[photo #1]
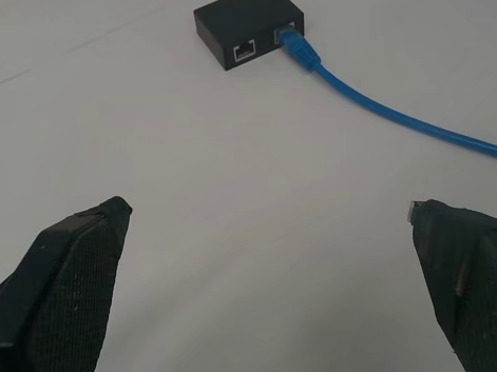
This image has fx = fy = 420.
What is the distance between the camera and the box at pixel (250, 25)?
About 24.0 cm.
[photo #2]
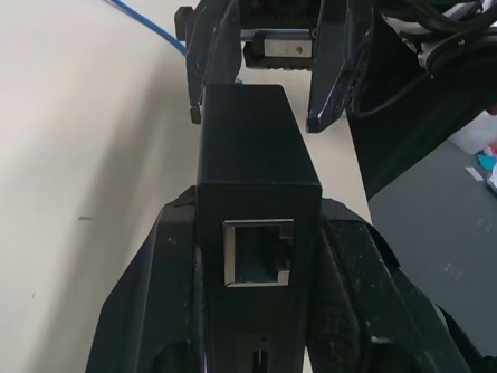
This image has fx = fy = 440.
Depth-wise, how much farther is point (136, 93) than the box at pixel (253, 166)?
About 23.4 cm.
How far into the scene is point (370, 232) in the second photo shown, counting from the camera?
About 7.9 cm.
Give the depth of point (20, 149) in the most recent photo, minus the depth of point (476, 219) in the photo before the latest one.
14.5 cm.
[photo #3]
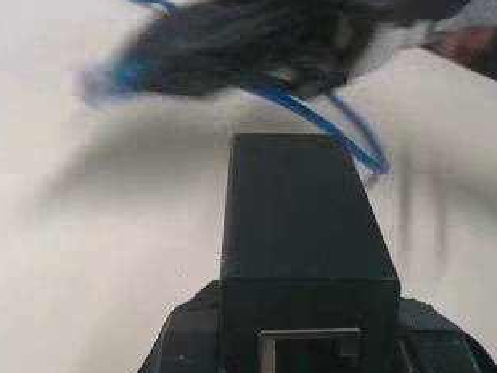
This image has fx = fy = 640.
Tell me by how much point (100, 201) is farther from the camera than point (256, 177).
About 17.7 cm.
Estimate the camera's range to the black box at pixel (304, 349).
About 7.2 cm.
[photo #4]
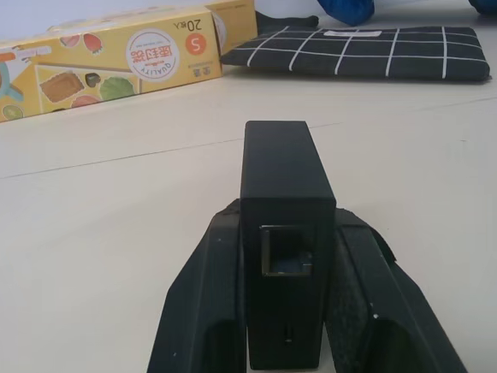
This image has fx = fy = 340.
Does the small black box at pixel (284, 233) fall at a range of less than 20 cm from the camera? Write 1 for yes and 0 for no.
1
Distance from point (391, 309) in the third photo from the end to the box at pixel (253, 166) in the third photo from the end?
About 3.1 cm.
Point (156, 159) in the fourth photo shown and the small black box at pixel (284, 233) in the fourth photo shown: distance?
About 14.8 cm.
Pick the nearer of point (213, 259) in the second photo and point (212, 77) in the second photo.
Point (213, 259) in the second photo.
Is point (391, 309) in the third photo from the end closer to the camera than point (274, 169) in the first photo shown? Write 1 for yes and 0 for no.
1
